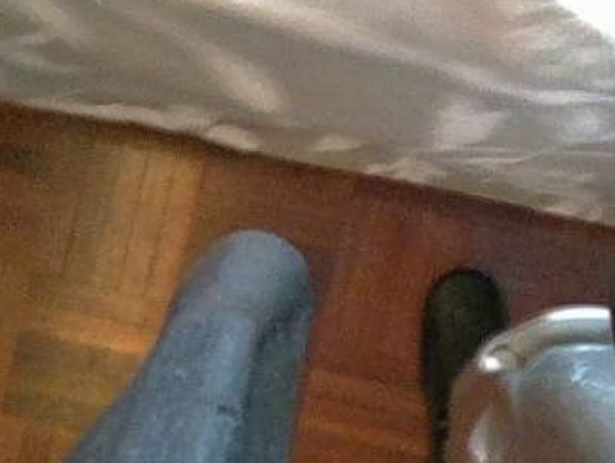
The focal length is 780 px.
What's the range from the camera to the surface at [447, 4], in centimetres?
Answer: Roughly 23.8 centimetres from the viewpoint.
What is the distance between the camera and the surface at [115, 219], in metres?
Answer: Around 0.725 metres.
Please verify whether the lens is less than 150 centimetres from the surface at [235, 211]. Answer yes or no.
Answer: yes
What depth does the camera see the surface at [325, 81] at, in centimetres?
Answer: Looks like 27.1 centimetres.
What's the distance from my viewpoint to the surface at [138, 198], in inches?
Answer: Around 28.4 inches.
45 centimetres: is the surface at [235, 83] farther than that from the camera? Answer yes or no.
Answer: no
